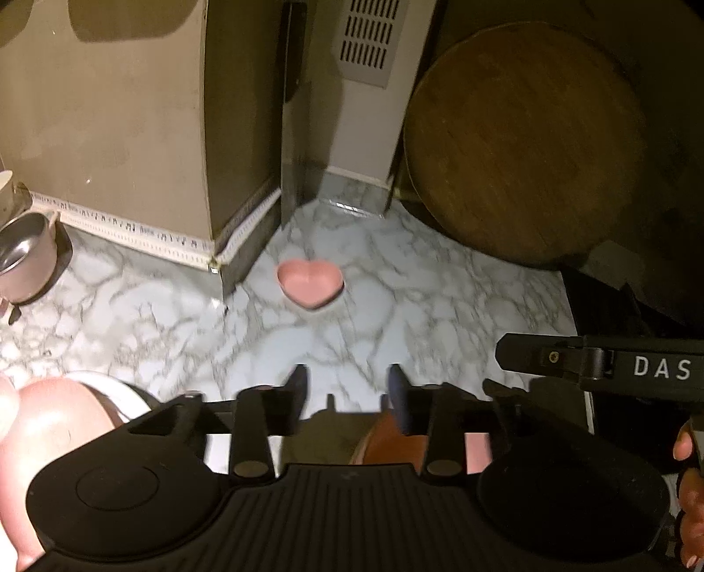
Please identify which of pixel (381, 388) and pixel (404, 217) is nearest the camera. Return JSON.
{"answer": "pixel (381, 388)"}
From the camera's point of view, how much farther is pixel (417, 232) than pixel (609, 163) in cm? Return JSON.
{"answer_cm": 17.9}
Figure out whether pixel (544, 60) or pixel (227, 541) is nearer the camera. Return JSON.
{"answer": "pixel (227, 541)"}
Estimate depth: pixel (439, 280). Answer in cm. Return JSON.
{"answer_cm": 43.5}
